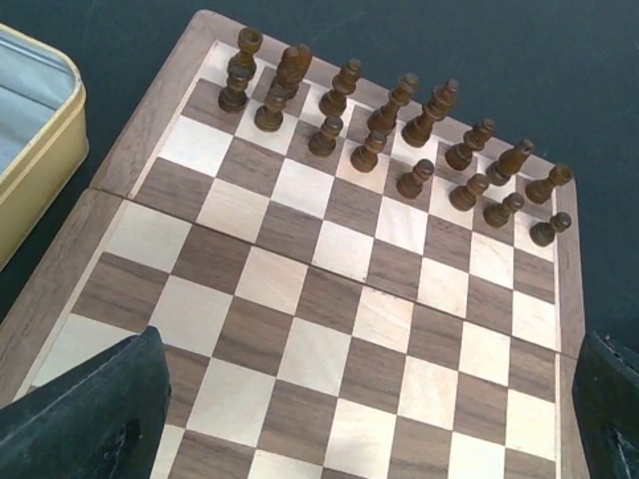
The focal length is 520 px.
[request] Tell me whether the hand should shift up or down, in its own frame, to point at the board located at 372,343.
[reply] Shift down.
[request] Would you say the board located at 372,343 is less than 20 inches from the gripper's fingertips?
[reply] yes
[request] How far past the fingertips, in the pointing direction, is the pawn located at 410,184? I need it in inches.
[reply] It's 8.1 inches.
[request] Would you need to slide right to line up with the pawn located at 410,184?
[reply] yes
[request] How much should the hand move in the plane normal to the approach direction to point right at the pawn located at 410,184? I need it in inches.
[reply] Move 0.8 inches to the right and 2.3 inches down.
